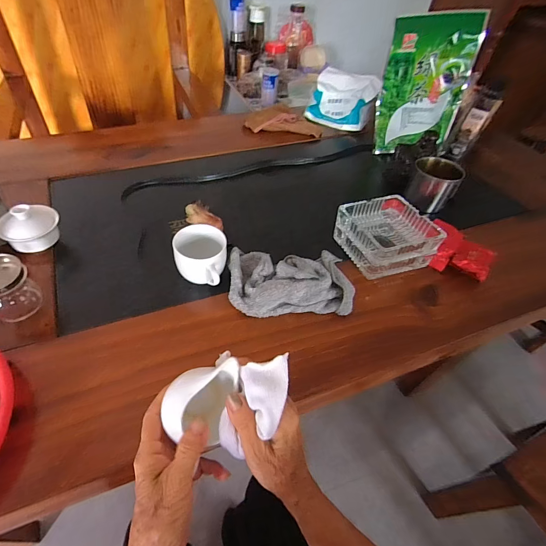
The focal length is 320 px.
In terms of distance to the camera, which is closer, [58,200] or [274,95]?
[58,200]

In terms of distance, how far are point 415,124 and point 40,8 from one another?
1.385 metres

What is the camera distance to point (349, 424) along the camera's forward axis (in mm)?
1062

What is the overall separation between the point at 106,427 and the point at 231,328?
18.9 cm

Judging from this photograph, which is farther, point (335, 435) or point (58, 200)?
point (335, 435)

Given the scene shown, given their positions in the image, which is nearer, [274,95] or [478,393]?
[478,393]

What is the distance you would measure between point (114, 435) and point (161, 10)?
1610mm

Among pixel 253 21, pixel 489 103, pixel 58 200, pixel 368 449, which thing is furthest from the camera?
pixel 253 21

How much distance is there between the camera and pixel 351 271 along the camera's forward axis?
0.560 m

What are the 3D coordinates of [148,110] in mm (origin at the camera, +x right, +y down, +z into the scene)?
(-599, -753, 1552)

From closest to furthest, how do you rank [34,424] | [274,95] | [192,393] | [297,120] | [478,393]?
1. [192,393]
2. [34,424]
3. [297,120]
4. [478,393]
5. [274,95]

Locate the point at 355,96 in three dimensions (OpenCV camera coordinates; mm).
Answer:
(196, -427, 871)

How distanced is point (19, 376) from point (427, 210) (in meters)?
0.754

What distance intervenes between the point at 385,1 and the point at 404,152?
3.843ft

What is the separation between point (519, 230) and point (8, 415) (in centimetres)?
104.7

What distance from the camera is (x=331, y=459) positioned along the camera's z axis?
3.460 ft

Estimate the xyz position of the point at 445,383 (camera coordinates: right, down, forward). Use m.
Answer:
(0.651, 0.436, 1.271)

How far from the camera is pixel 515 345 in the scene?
1.318m

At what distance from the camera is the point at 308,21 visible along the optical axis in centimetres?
164.4

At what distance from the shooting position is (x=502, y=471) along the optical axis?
2.252 feet

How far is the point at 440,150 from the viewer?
0.818 metres

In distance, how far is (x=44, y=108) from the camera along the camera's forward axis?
52.98 inches

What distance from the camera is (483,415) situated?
3.884 feet
